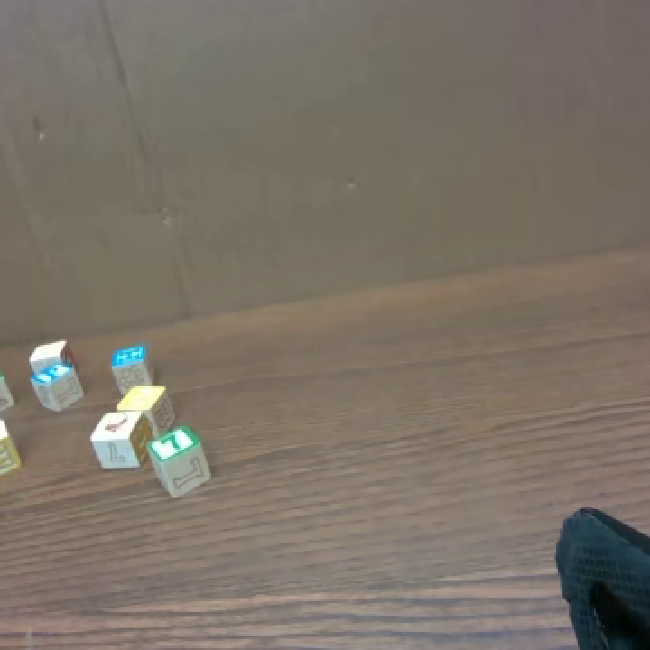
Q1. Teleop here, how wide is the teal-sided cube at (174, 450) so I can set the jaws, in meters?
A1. 0.033 meters

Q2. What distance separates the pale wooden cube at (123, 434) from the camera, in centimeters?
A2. 41.5 centimeters

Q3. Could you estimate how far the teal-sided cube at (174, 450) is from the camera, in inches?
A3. 15.1 inches

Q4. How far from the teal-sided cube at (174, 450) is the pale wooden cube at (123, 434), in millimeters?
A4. 53 millimeters

